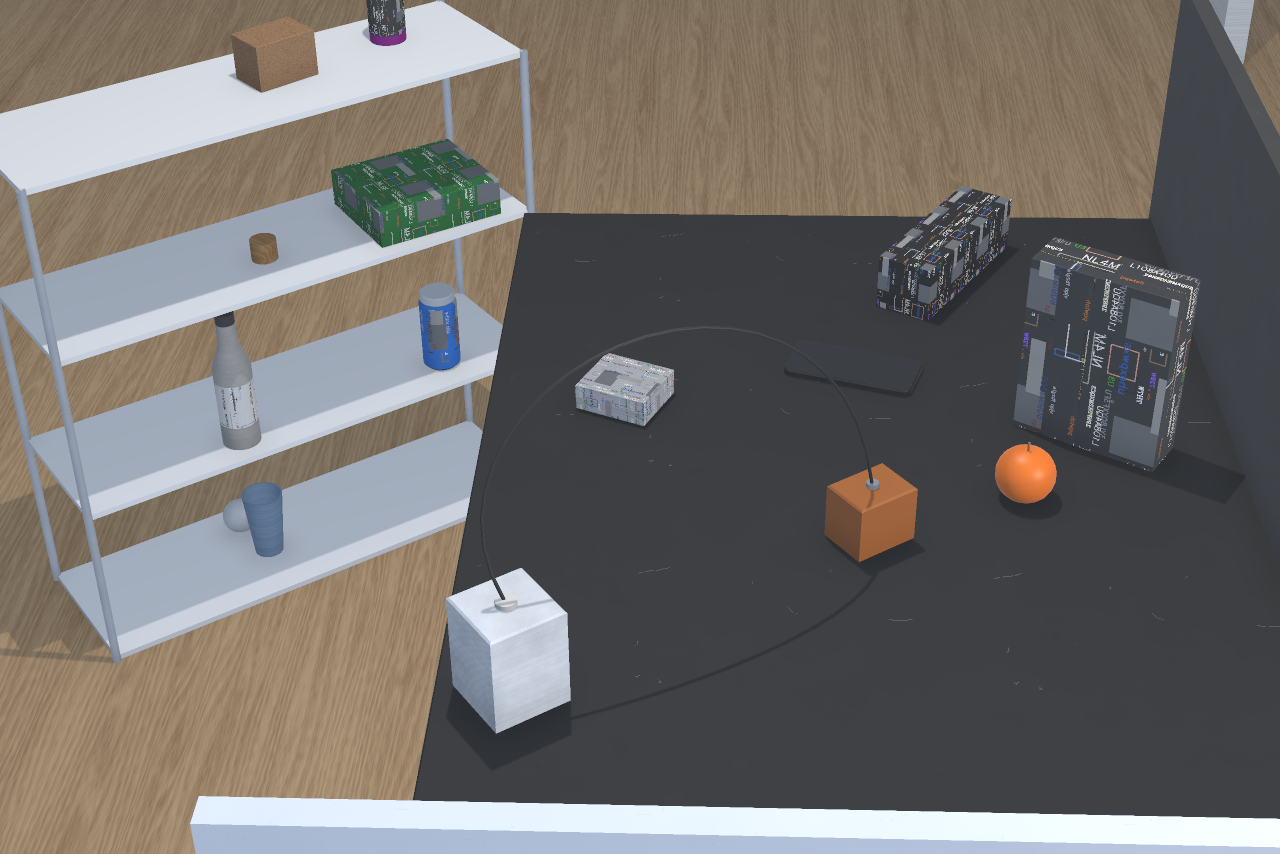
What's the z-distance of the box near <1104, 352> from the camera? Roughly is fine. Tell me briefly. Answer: Measured from the camera, the box near <1104, 352> is 2.1 m away.
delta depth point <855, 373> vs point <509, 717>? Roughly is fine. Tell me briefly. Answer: Point <855, 373> sits deeper in the scene than point <509, 717>, by 0.5 m.
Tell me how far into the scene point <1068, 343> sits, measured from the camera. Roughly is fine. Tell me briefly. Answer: The z-distance from the camera to point <1068, 343> is 2.1 m.
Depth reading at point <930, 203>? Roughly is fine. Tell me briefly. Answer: Point <930, 203> has a depth from the camera of 4.4 m.
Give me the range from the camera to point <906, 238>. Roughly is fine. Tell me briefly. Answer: Point <906, 238> has a depth from the camera of 2.4 m.
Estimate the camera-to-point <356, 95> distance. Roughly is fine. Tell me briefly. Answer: From where the picture was taken, point <356, 95> is about 2.9 m away.
